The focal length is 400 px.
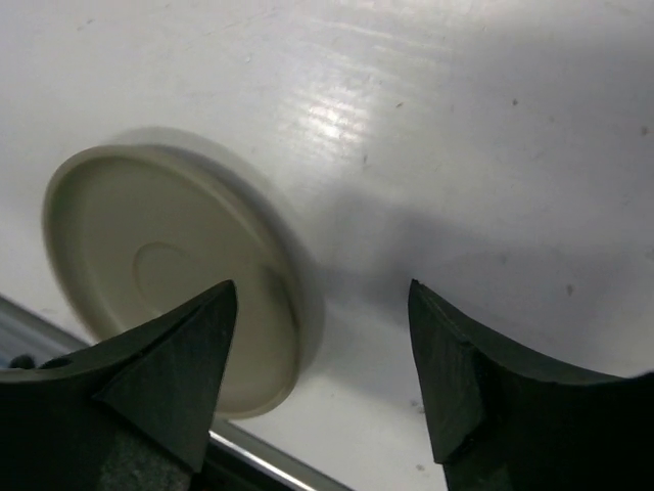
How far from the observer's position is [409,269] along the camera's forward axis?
14.5 centimetres

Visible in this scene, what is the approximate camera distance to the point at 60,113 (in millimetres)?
177

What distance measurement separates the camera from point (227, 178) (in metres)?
0.158

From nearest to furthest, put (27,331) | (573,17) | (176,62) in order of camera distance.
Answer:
(573,17) < (176,62) < (27,331)

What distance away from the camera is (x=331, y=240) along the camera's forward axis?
0.500 ft

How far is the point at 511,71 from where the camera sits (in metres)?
0.107

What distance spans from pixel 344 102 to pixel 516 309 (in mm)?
90

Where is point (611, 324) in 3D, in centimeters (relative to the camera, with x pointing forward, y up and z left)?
(12.6, -2.6, -8.8)

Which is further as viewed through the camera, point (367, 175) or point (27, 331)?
point (27, 331)

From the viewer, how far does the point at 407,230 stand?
139 mm

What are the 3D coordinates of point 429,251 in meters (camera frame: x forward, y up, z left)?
(0.139, -0.002, -0.033)

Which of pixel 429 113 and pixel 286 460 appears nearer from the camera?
pixel 429 113

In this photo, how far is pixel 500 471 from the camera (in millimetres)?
70

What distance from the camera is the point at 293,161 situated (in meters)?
0.144

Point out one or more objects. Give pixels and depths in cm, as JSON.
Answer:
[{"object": "plate", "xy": [164, 271], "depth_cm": 19.1}]

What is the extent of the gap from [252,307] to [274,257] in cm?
3.5

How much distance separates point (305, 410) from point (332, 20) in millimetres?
175

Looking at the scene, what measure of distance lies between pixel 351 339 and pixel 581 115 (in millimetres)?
115
